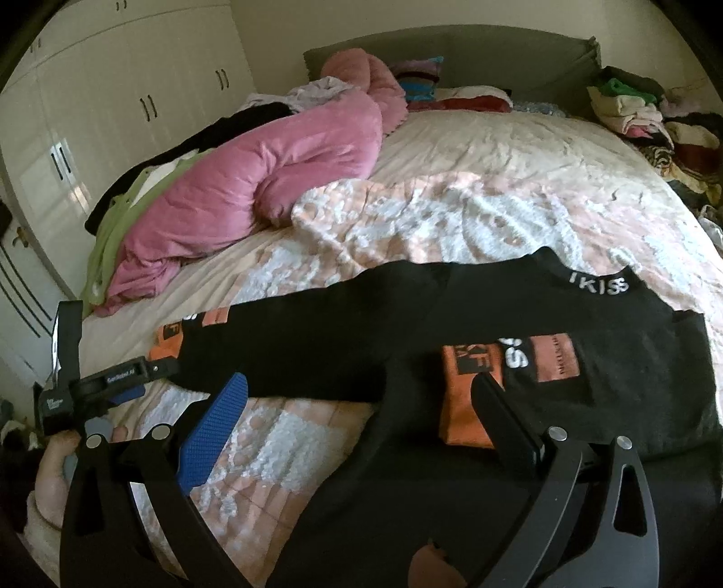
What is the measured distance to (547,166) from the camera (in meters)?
0.527

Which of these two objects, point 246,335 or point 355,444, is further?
point 246,335

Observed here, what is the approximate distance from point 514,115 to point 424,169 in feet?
3.162

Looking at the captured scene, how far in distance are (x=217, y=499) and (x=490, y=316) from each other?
30.2 centimetres

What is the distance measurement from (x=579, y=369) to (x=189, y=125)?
2544 millimetres

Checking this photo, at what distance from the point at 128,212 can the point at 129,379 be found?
1.643 ft

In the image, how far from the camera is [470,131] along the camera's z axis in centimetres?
82.4

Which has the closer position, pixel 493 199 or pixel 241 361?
pixel 241 361

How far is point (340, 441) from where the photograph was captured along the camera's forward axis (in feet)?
0.657

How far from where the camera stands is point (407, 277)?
11.29 inches

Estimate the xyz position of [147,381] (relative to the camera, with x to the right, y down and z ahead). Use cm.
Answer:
(-19.0, 7.6, 18.7)

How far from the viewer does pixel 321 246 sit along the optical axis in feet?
1.265

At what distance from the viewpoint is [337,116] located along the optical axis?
0.561 metres

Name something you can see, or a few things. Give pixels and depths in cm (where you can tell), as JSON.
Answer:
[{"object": "green garment", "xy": [113, 222]}, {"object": "patterned blanket", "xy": [429, 217], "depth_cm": 41.3}, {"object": "headboard", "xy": [497, 54]}, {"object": "pink duvet", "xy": [253, 181], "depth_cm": 49.7}, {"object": "black sweater", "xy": [565, 394], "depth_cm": 17.2}]

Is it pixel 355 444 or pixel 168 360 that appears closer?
pixel 355 444

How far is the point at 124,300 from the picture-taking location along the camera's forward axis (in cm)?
46.9

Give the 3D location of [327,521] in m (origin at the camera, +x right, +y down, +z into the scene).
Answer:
(-0.021, 0.153, 0.142)

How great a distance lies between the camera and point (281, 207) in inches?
19.33
